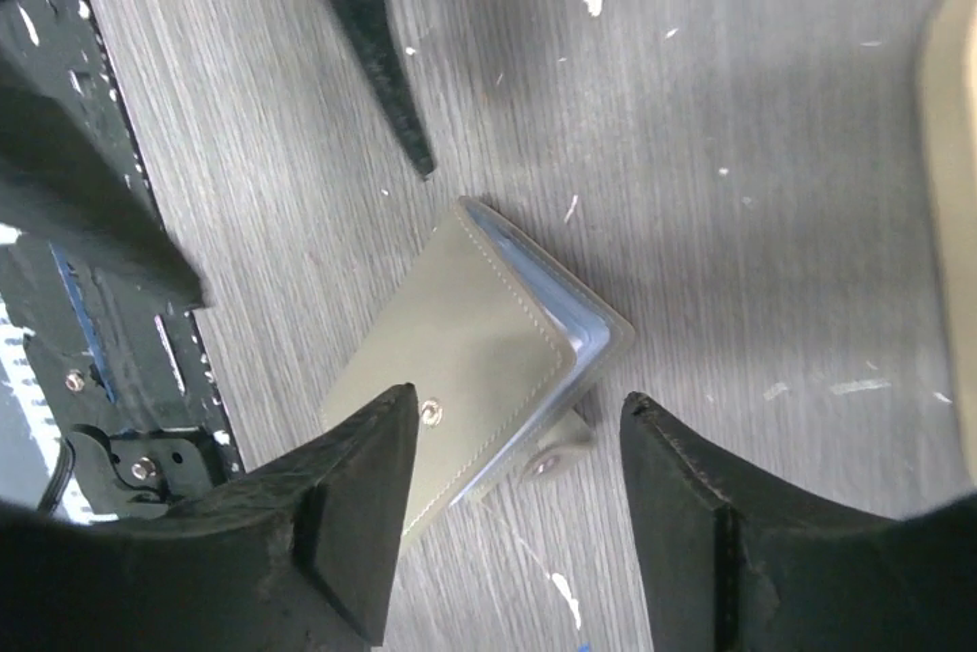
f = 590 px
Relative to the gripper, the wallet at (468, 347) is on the left.
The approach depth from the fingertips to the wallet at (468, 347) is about 0.03 m.
